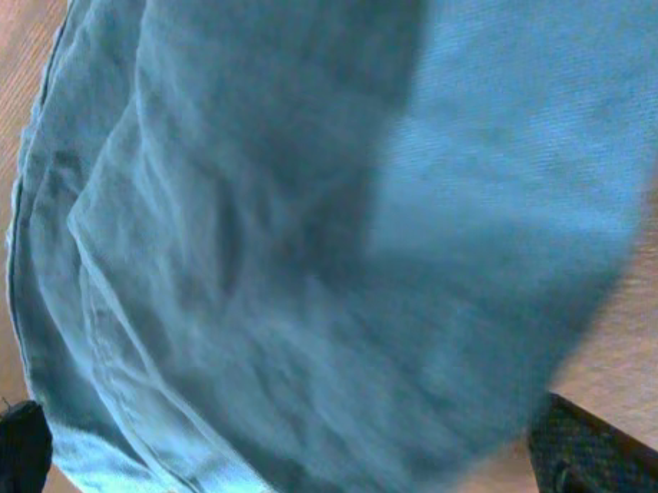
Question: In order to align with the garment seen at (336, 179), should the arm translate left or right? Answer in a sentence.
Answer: With the gripper as reference, the garment seen at (336, 179) sits to the right.

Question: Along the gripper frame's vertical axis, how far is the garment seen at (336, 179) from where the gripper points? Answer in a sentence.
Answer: Looking through the wrist camera, the vertical separation between the gripper's forward line and the garment seen at (336, 179) is 4.9 centimetres up.

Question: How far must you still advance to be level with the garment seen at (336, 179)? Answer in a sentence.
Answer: Depth-wise, along the approach, the garment seen at (336, 179) lies in front of the fingers by 1.0 centimetres.

